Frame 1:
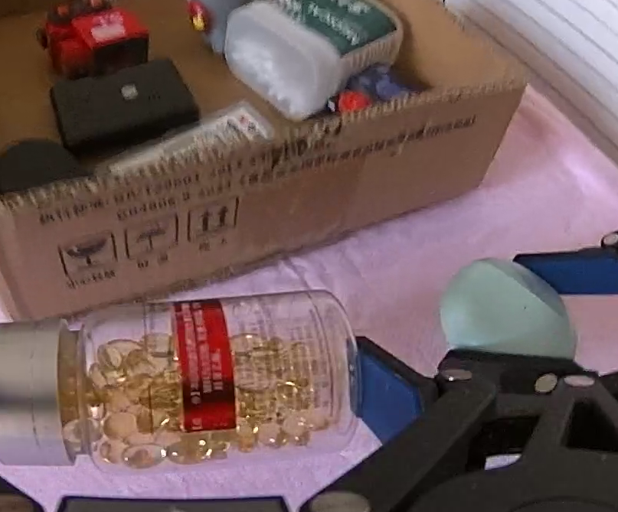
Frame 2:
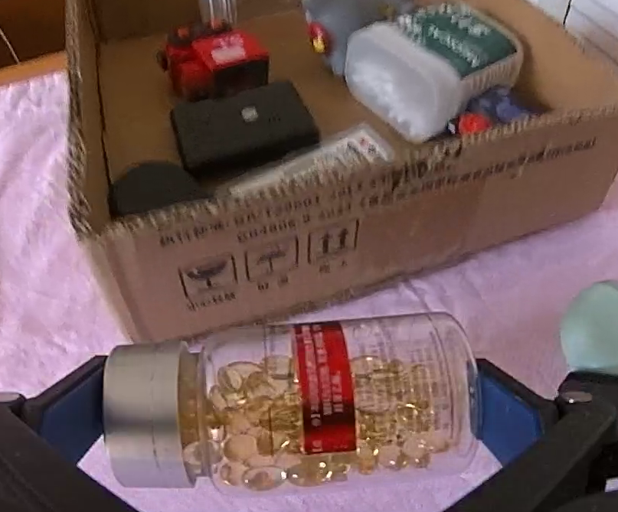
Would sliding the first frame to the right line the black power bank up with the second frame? yes
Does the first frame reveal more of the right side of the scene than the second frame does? yes
